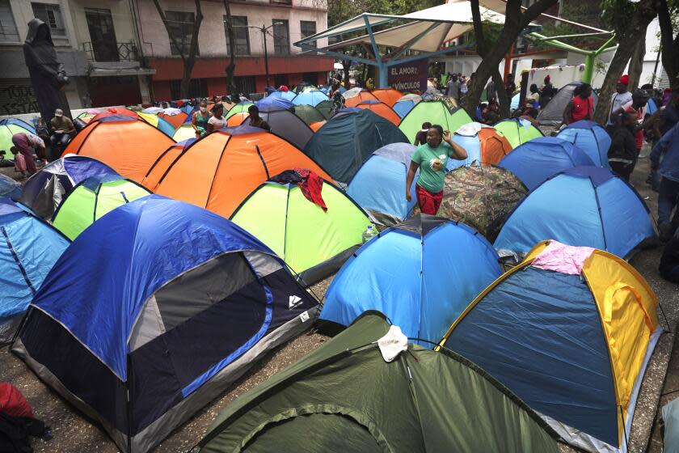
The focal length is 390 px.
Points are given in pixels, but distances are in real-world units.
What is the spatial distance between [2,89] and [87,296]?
75.6 ft

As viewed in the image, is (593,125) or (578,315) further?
(593,125)

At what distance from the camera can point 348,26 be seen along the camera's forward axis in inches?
685

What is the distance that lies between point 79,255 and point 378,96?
14.0m

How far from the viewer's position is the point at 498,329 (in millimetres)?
3168

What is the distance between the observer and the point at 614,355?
9.45ft

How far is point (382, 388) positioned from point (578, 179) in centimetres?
438

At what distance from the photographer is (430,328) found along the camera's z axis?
3660 mm

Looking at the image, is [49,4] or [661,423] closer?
[661,423]

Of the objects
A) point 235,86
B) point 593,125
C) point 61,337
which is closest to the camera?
point 61,337

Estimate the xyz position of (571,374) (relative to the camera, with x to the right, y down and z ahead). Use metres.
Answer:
(1.73, 1.11, 2.92)

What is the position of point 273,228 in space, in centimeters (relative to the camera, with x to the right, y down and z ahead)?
(-86, 3, 511)

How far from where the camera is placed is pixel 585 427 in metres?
2.88

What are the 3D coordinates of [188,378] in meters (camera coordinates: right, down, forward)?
(-1.29, 1.30, 3.35)

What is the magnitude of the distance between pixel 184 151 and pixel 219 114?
2.83m

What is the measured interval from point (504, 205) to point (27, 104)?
2447 cm

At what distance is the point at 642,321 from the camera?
3.48m

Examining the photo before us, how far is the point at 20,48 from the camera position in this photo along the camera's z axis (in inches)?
757

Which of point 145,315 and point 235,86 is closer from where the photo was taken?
point 145,315

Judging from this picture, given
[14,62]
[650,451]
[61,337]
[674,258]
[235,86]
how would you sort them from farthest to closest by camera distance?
1. [235,86]
2. [14,62]
3. [674,258]
4. [61,337]
5. [650,451]

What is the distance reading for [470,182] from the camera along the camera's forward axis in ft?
19.8

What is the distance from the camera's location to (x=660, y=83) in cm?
2214

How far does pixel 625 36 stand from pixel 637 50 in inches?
211
